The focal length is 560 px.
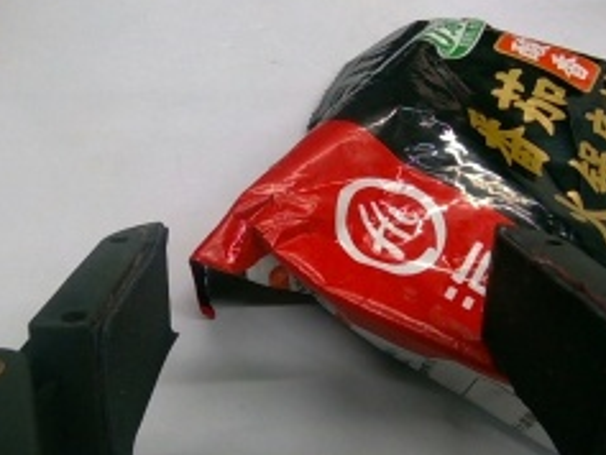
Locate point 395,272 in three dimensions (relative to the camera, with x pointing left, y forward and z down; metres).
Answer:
(-0.019, 0.117, 0.009)

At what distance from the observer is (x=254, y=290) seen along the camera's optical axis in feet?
0.464

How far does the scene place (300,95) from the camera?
204mm

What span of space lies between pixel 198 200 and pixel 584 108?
11.6cm

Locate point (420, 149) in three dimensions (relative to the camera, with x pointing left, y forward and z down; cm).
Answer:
(-2.9, 13.8, -1.9)

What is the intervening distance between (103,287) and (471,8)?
0.242 m

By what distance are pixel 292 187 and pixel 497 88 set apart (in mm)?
81

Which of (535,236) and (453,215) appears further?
(453,215)

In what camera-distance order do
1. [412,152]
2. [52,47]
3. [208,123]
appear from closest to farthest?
1. [412,152]
2. [208,123]
3. [52,47]

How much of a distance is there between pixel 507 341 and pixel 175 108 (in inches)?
5.61

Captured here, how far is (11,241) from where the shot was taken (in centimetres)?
14.4

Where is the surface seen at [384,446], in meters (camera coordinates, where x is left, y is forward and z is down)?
(-0.017, 0.117, 0.046)

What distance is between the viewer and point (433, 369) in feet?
0.393

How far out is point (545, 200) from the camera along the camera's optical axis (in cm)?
13.7

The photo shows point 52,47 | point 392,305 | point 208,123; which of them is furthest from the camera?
point 52,47

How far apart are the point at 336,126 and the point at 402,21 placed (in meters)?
0.136

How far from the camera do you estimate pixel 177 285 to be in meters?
0.141

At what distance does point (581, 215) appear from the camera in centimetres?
13.7

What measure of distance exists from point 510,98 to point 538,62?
22 millimetres

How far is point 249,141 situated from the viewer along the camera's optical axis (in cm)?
18.3

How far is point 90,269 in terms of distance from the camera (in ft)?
0.267

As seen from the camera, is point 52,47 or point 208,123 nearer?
point 208,123
